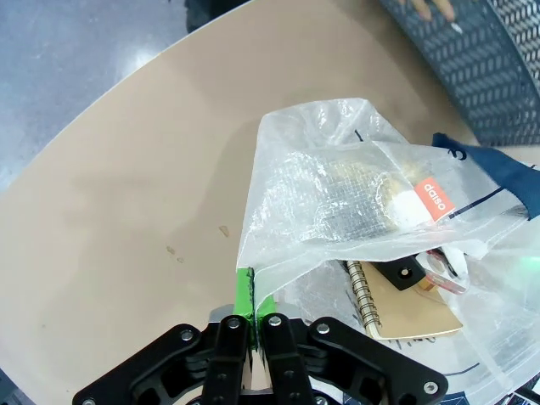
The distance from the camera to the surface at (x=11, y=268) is 25.9cm.
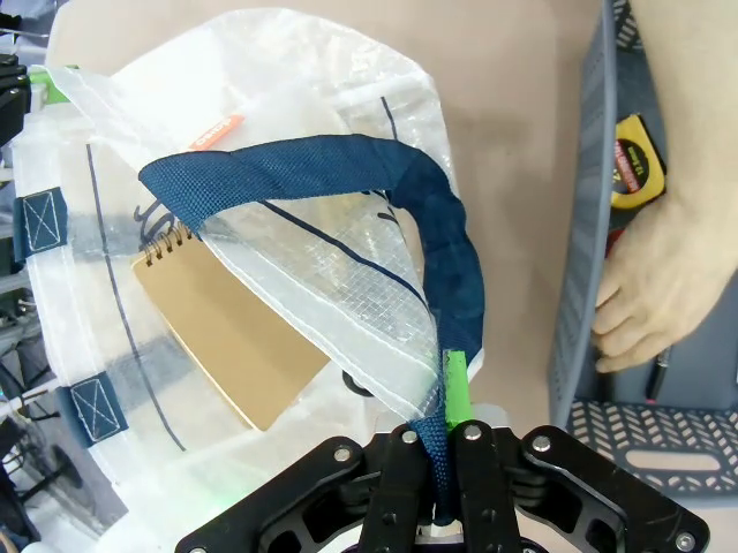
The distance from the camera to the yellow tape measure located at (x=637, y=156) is 24.7cm.
